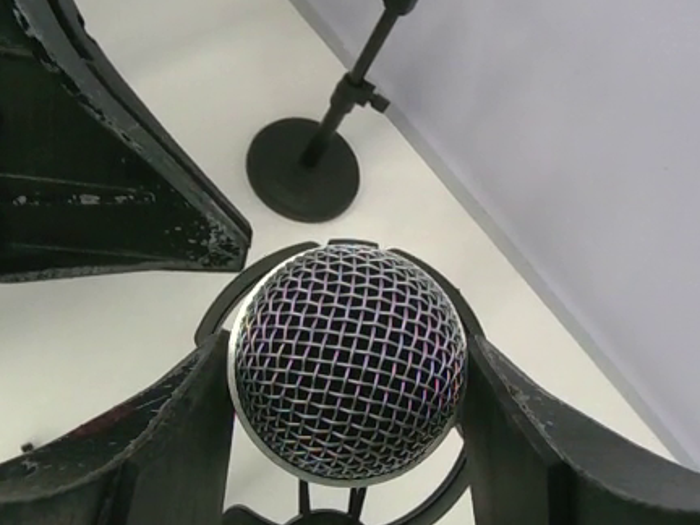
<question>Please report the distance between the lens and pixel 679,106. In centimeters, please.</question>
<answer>Depth: 51.0 centimeters.</answer>
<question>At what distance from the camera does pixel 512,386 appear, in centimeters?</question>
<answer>About 10.9 centimeters.</answer>
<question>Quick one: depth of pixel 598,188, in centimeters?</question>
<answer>Around 60.5 centimeters.</answer>
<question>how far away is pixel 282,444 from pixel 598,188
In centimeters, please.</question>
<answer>~55.5 centimeters</answer>
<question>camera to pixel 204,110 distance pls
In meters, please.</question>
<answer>The camera is 0.627 meters from pixel 204,110.</answer>
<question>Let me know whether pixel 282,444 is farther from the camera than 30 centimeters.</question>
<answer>No.</answer>
